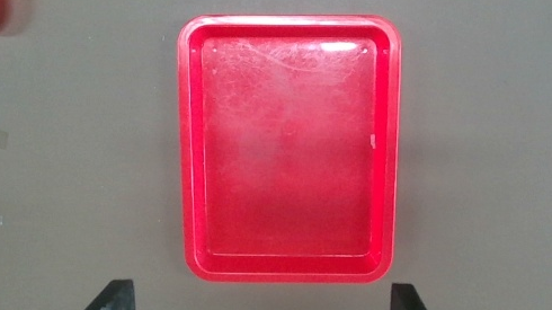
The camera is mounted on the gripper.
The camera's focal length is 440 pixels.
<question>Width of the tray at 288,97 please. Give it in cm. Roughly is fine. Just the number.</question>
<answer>26</answer>
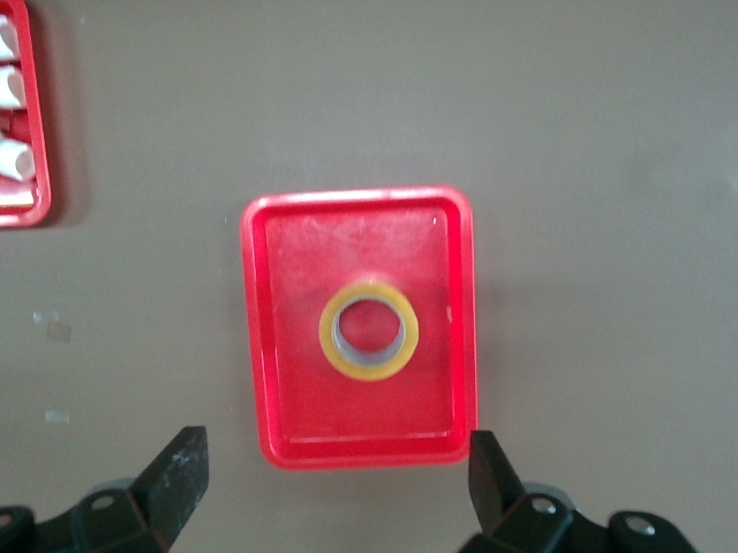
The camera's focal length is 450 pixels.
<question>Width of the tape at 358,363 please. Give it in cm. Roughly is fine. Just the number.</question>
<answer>11</answer>
